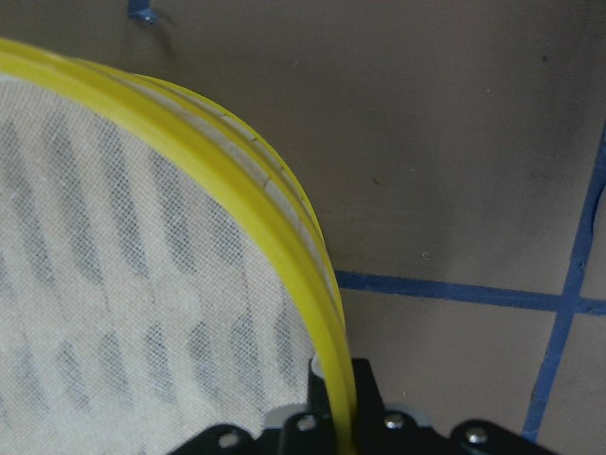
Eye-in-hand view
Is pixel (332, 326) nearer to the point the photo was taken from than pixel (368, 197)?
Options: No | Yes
Yes
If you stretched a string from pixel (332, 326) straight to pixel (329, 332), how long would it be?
2 mm
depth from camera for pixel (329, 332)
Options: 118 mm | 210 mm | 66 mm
118 mm
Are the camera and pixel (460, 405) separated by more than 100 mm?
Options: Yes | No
Yes
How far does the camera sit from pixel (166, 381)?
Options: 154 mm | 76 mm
154 mm
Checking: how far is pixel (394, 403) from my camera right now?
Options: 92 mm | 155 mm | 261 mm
261 mm
